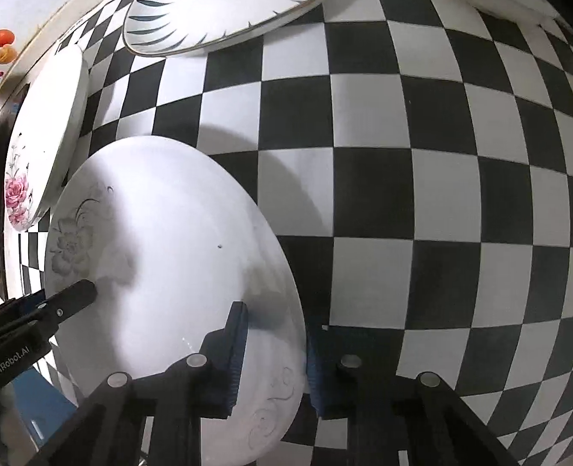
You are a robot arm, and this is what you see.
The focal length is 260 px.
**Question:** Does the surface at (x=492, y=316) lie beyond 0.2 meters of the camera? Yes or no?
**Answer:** No

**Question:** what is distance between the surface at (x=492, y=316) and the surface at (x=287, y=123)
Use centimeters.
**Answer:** 15.6 centimeters

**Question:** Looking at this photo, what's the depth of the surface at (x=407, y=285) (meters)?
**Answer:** 0.119 meters

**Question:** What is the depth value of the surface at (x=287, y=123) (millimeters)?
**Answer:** 135 millimeters

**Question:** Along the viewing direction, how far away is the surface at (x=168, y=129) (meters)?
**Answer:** 0.155 meters

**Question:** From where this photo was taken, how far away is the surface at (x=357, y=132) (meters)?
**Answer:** 0.125 meters

